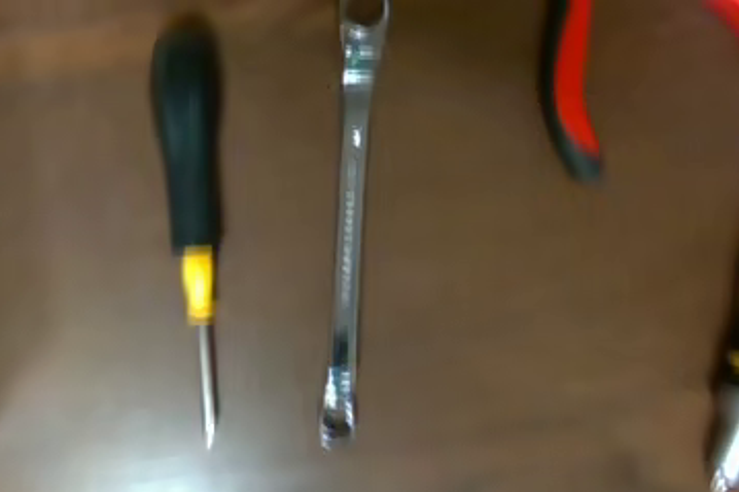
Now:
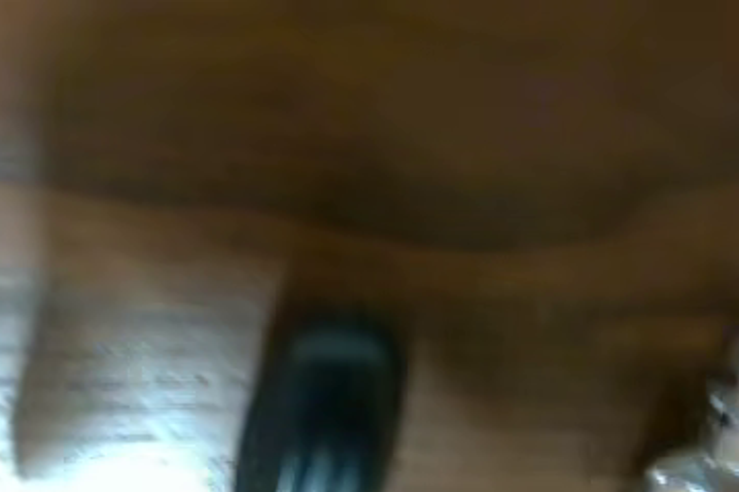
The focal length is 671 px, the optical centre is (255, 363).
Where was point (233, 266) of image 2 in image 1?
[135, 40]
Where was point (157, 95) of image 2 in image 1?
out of view
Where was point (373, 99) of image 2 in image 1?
out of view
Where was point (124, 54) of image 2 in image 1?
out of view
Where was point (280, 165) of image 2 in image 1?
out of view
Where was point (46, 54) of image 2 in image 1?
out of view
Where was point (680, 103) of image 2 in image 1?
out of view
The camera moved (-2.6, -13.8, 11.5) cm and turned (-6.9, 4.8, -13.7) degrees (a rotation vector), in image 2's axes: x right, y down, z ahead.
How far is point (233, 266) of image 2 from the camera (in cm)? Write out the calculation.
Same point in image 1: (135, 40)
Lens distortion: small
With the camera's turn undone = (135, 40) rotated by (6.9, -4.8, 13.7) degrees = (163, -100)
Parallax in y = -100 - 266 = -366 px
Pixels from centre = -100 - 363 = -463 px
Depth = (focal length × move down - pixels from centre × move ahead) / parallax = (671 × (-13.8) - (-463) × 11.5) / (-366) = (-9259.8 - (-5324.5)) / (-366) = -3935.3 / (-366) = 10.8 cm
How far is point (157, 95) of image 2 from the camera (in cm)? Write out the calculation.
Same point in image 1: out of view, so can't triangulate
Estimated depth ≈ 9.7 cm
